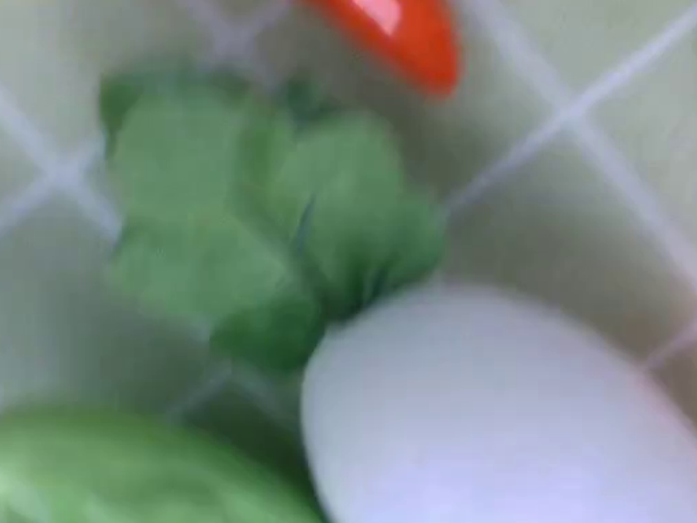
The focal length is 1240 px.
Q: Looking at the picture, what's the actual width of the green vegetable at column 281, row 225?
A: The green vegetable at column 281, row 225 has a width of 5.6 cm.
Q: Say the depth of the green vegetable at column 281, row 225.
A: Judging by eye, the green vegetable at column 281, row 225 is 21.5 cm from the camera.
